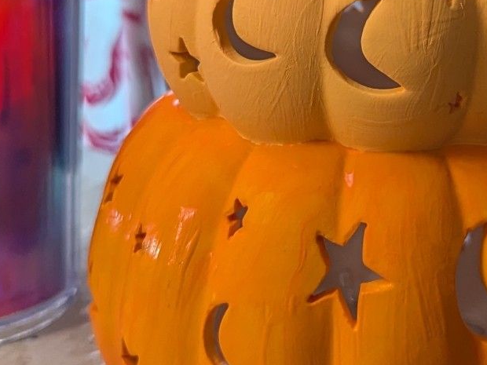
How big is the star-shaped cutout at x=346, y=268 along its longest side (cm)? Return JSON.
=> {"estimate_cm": 2.0}
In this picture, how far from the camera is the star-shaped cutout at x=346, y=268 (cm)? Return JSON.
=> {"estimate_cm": 29.9}
